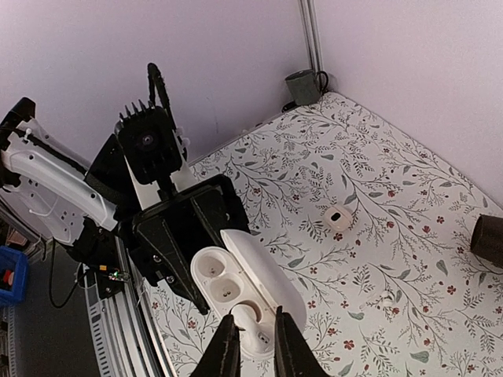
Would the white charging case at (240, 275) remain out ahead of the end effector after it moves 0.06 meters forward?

No

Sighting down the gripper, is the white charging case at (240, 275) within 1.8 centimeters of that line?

Yes

